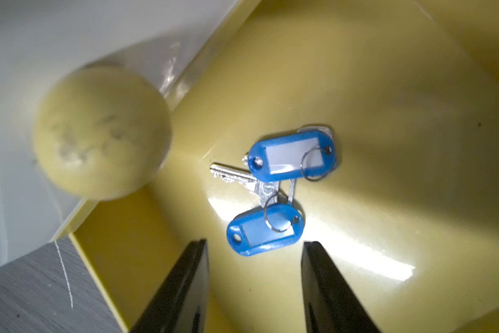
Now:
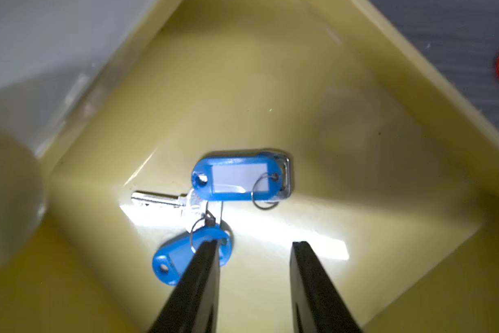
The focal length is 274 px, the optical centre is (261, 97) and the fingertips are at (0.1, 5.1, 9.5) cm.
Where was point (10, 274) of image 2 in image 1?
[115, 222]
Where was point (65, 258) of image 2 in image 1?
[155, 217]
